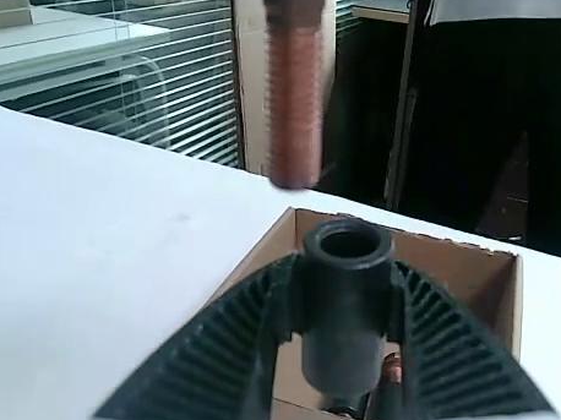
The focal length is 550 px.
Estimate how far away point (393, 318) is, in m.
0.126
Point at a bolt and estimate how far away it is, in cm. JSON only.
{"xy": [292, 44], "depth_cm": 9.4}
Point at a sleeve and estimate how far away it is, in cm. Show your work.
Pixel: (347, 326)
Edge pixels: (305, 312), (390, 314)
Span in pixels = √((390 − 305)² + (314 − 312)²) = 85 px
Physical span ≈ 1.9 cm
Depth = focal length × physical span / span in pixels = 550 × 1.9 / 85 = 12.3 cm
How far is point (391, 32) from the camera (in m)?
1.746
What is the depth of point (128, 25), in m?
0.943
